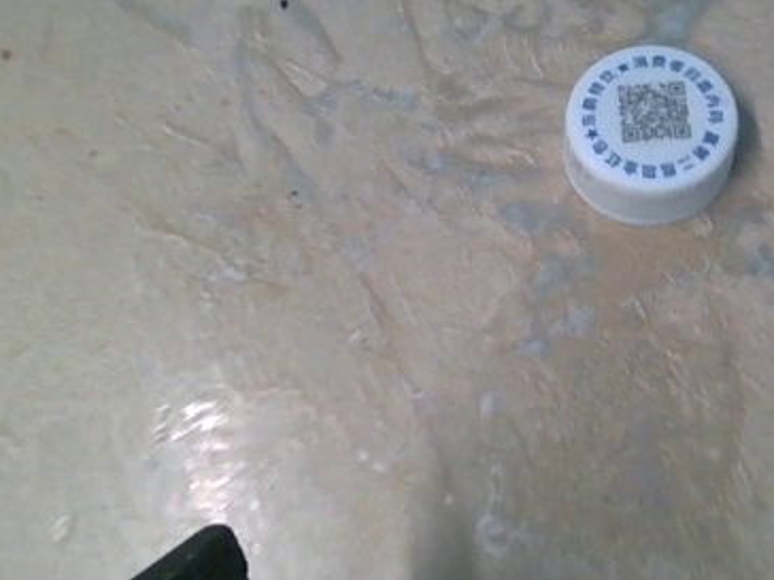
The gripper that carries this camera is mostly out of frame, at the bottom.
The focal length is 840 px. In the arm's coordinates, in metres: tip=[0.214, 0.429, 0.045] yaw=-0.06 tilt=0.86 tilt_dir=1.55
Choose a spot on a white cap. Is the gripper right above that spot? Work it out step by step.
White cap: pixel (655, 130)
Going straight down, the gripper lands at: (531, 578)
Gap right in the picture ≈ 0.022 m
Gap up in the picture ≈ 0.069 m
Picture right, in the arm's axes = (cos(yaw), sin(yaw)) = (cos(-0.06), sin(-0.06)) = (0.998, -0.060)
Picture up, in the arm's axes = (-sin(yaw), cos(yaw)) = (0.060, 0.998)
Move = gap right × picture right + gap up × picture up = 0.022 × (0.998, -0.060) + 0.069 × (0.060, 0.998) = (0.026, 0.068) m
Goal = tip + move = (0.214, 0.429) + (0.026, 0.068) = (0.240, 0.497) m
Distance to move = √(0.026² + 0.068²) = 0.073 m
Lined up (within 0.02 m)? 0.073 ≥ 0.02, so no
